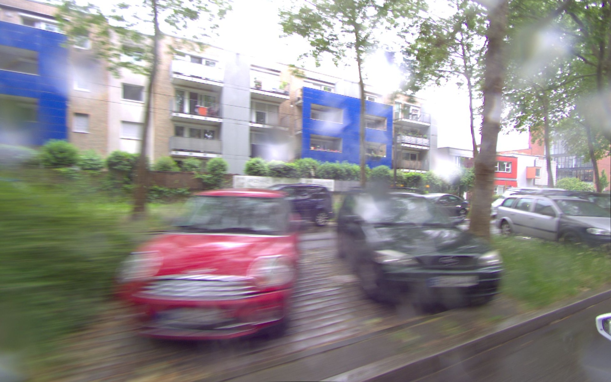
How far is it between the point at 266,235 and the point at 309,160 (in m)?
22.4

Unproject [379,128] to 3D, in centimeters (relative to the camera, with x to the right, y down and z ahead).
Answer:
(777, -670, 3388)

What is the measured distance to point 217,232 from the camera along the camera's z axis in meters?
3.43

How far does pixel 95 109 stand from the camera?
22.1 meters

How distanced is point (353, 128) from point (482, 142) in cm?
2563

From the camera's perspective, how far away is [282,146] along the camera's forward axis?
27880 mm

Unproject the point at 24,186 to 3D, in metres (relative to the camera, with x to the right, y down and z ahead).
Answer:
(-3.98, -0.09, 4.39)

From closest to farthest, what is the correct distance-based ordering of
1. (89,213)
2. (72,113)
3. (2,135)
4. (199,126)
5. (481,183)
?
(89,213), (481,183), (2,135), (72,113), (199,126)

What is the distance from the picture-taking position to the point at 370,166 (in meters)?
33.3

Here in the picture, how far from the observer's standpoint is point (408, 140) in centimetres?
3601

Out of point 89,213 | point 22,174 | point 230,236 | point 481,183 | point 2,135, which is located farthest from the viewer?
point 2,135

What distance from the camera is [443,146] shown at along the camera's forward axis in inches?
1765

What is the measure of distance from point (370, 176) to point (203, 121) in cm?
1591

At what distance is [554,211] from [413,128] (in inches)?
1255

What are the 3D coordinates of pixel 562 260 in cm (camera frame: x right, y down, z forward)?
(425, 108, 522)

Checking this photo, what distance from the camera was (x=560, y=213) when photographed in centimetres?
809

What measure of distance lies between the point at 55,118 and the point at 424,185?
1258 inches

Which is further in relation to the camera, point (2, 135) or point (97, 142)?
point (97, 142)

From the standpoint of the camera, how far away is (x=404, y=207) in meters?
6.13

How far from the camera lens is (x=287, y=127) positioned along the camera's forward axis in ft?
92.5

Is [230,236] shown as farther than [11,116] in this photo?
No

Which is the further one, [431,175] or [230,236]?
[431,175]

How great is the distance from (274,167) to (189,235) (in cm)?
2069
